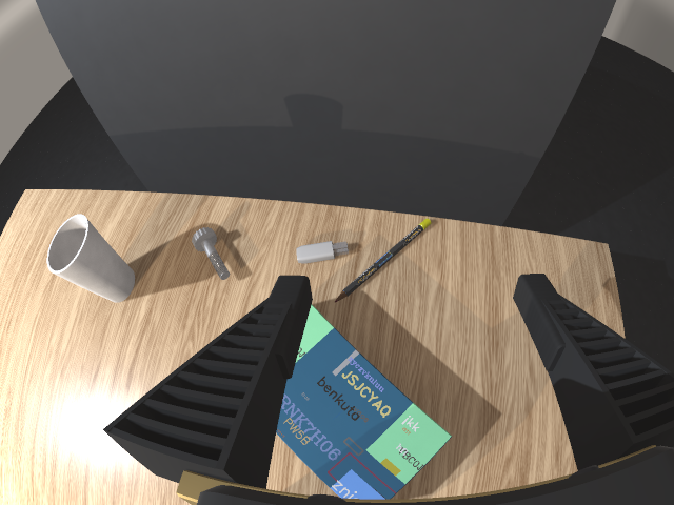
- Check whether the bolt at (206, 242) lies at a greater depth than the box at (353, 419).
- yes
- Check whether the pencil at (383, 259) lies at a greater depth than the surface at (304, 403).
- yes
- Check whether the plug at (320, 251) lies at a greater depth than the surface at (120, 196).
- no
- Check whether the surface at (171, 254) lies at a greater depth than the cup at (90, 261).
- yes
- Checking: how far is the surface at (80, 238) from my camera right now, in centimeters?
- around 29.2 centimeters
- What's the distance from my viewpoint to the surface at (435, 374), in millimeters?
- around 268 millimeters
